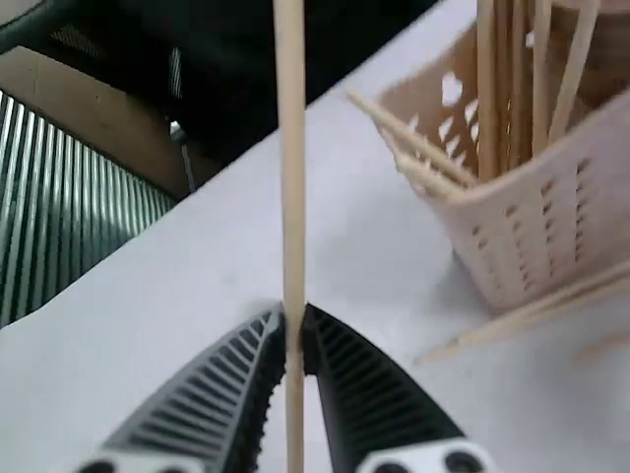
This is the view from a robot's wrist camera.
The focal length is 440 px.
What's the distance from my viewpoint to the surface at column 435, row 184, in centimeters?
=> 18.7cm.
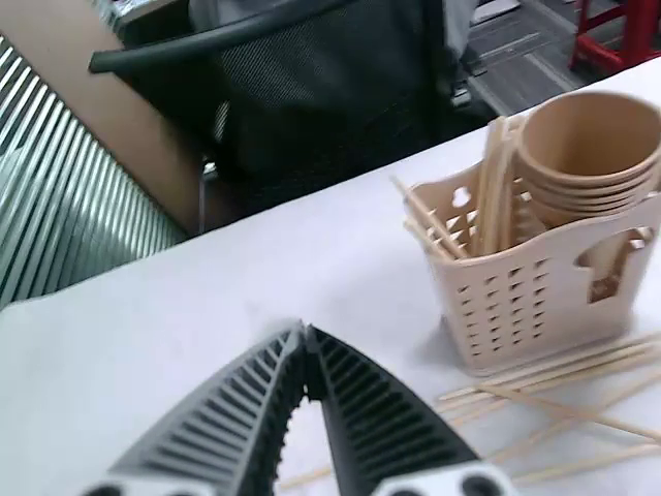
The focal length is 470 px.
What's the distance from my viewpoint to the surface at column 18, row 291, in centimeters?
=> 76.5cm.
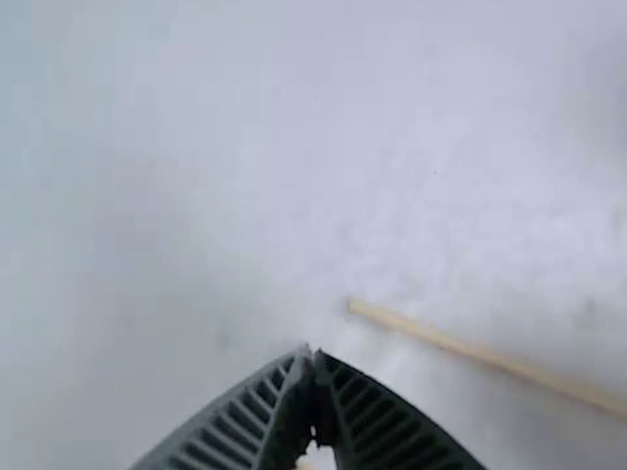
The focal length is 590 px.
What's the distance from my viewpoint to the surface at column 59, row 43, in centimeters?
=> 31.6cm.
